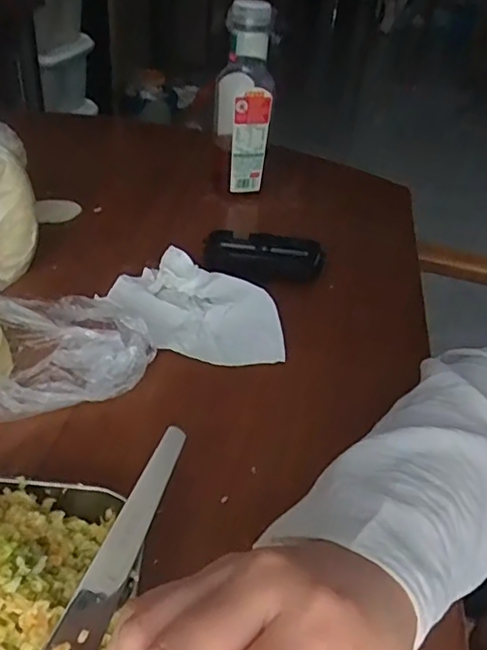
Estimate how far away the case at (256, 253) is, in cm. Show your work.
Edges: (203, 253), (323, 264)
Real size ≈ 11.7 cm
Size in pixels = √((323 − 203)² + (264 − 253)²) = 121 px
Focal length ≈ 580 px
Distance from the camera = focal length × real size ÷ size in pixels = 580 × 11.7 ÷ 121 = 56.1 cm
